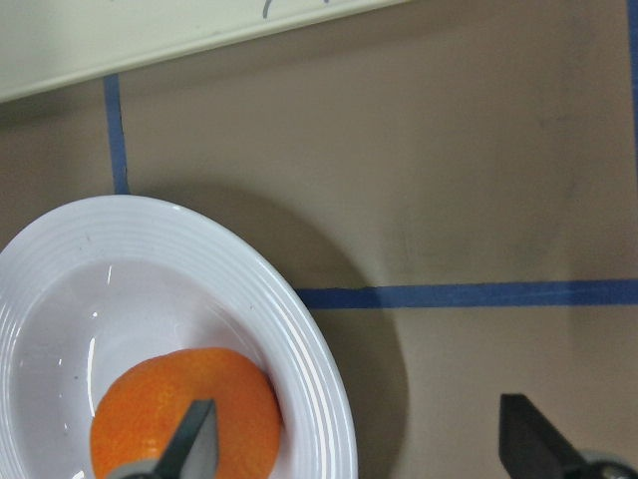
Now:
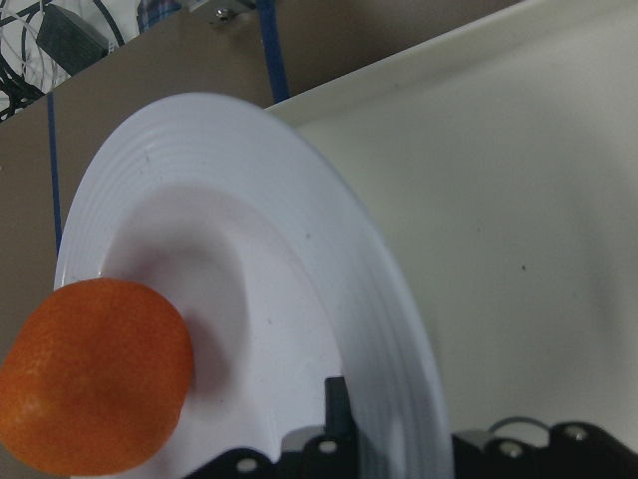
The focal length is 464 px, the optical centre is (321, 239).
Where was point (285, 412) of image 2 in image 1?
out of view
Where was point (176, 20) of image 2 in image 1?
out of view
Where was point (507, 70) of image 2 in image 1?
out of view
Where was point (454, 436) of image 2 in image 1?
on the gripper
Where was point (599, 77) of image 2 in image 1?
out of view
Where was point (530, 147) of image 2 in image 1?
out of view
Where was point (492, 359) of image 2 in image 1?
out of view
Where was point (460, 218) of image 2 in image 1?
out of view
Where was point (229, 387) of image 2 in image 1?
out of view
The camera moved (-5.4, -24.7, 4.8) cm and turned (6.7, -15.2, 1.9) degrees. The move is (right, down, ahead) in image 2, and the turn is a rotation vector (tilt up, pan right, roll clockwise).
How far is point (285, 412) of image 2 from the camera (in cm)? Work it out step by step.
In image 1: out of view, so can't triangulate
Depth ≈ 15.7 cm
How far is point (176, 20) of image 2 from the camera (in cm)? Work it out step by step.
In image 1: out of view, so can't triangulate
Depth ≈ 29.6 cm
